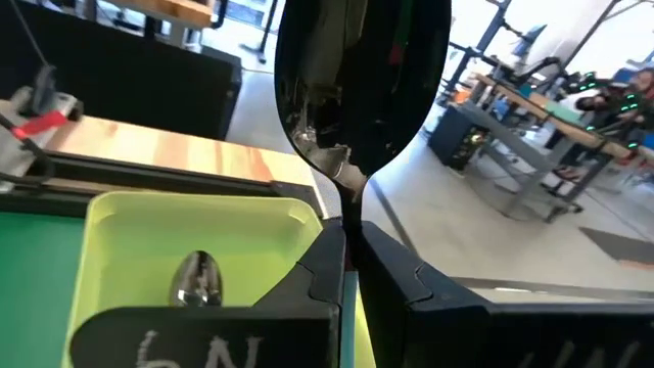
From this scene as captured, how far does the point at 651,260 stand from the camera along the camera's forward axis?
306.3cm

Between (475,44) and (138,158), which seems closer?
(138,158)

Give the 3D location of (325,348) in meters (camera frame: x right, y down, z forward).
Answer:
(0.000, 0.017, 0.034)

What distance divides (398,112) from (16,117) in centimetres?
43.5

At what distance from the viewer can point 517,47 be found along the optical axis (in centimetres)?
357.6

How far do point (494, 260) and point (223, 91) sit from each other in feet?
6.241

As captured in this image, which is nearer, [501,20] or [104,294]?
[104,294]

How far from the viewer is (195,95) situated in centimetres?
128.5

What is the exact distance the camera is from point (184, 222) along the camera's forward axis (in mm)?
300

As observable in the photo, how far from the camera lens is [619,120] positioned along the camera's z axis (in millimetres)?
2629

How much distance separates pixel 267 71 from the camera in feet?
11.632

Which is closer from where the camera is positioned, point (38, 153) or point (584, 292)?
point (38, 153)

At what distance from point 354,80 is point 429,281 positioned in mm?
59

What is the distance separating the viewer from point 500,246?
2.289m

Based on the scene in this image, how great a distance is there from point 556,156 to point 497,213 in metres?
0.609

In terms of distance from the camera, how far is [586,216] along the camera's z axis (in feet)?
11.169

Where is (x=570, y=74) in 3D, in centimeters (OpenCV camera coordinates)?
(235.0, -103.3, 314.8)
